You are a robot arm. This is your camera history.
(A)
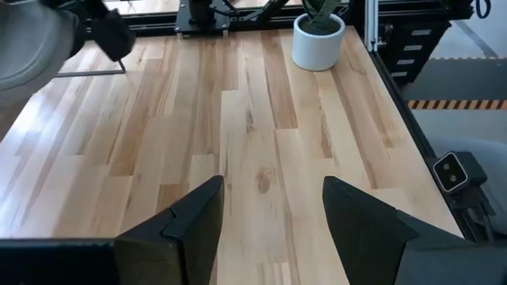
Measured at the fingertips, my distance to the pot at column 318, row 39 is 42.4cm.
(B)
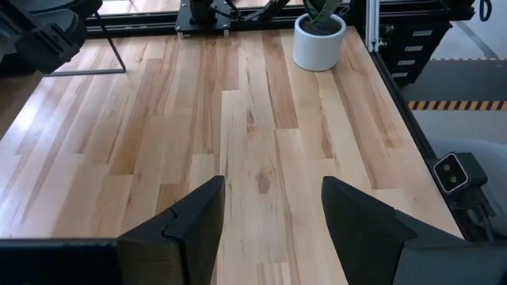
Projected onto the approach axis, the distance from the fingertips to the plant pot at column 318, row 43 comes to 40.9cm.
